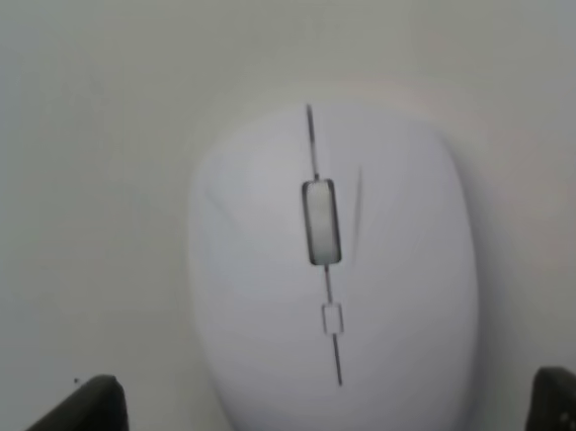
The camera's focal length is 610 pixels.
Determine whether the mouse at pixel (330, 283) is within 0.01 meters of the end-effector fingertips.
No.

